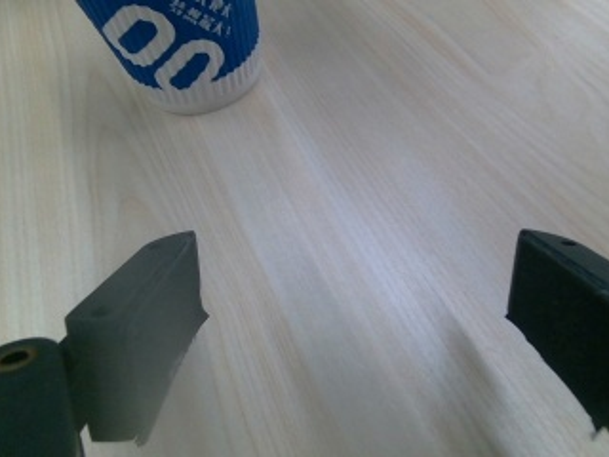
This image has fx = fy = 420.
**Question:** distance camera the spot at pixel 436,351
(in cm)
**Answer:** About 12.3 cm.

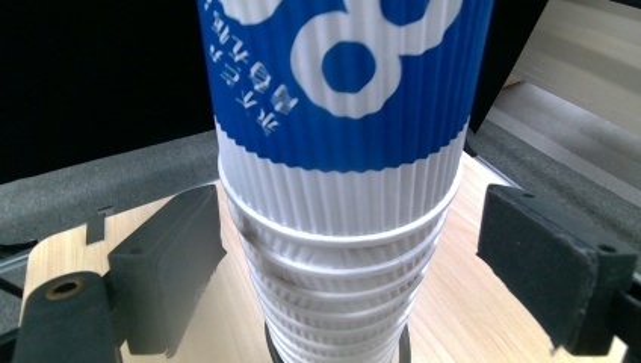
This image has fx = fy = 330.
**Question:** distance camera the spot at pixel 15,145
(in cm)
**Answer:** About 113.9 cm.

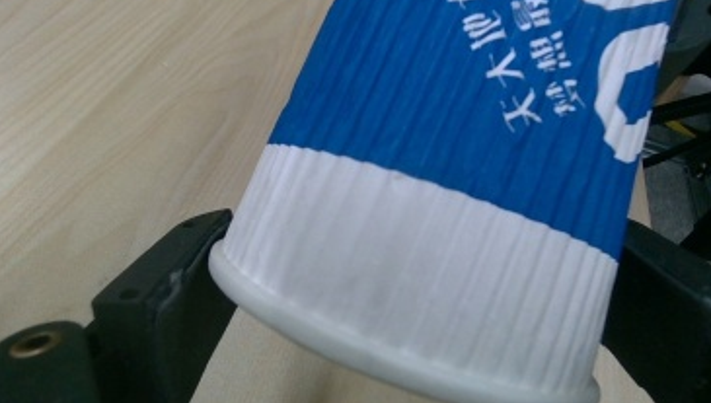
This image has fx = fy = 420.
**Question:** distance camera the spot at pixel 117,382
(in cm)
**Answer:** About 6.5 cm.

